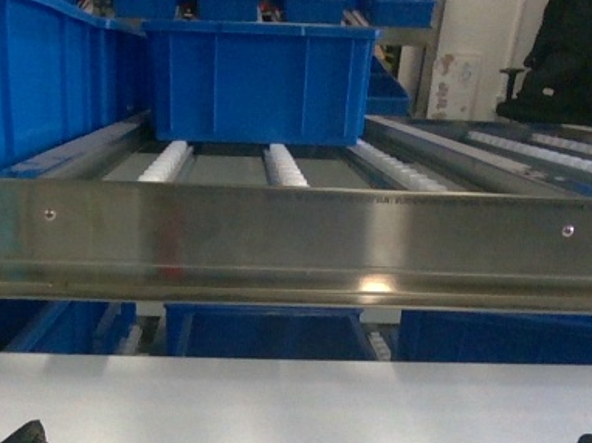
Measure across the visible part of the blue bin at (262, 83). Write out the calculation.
True span: about 32.5 cm
Edges: (152, 80), (366, 86)
Span in the image = sqrt((366 - 152)^2 + (86 - 80)^2) = 214 px
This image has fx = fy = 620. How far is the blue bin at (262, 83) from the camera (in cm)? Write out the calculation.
Distance from the camera = focal length * true span / span in the image = 620 * 32.5 / 214 = 94.2 cm
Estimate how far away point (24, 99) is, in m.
0.639
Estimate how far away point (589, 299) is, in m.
0.540
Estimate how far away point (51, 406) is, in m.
0.518
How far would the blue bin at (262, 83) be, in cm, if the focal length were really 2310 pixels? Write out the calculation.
Distance from the camera = focal length * true span / span in the image = 2310 * 32.5 / 214 = 350.8 cm
